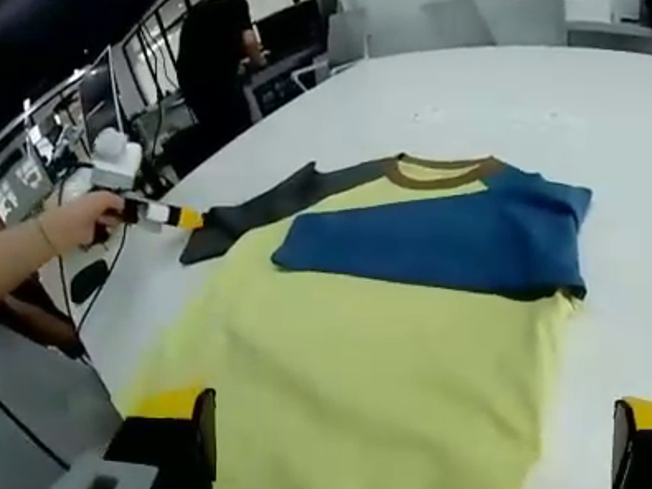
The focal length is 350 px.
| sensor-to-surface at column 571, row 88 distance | 47.1 cm. |
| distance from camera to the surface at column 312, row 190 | 44.7 cm. |
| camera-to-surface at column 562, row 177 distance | 30.1 cm. |
